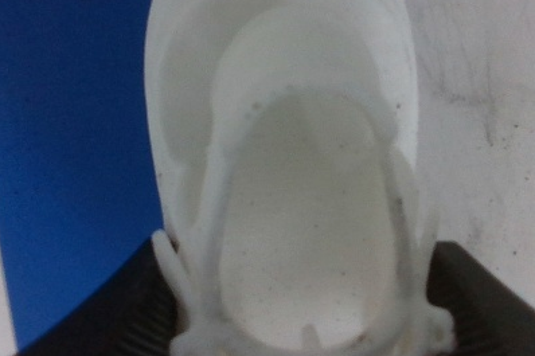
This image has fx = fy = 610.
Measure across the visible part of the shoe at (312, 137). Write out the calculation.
Physical size ≈ 7.1 cm
Opposite edges: (154, 159), (415, 123)
Apparent size = √((415 - 154)² + (159 - 123)²) = 263 px
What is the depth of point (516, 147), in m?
0.164
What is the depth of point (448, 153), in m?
0.166
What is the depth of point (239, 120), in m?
0.142
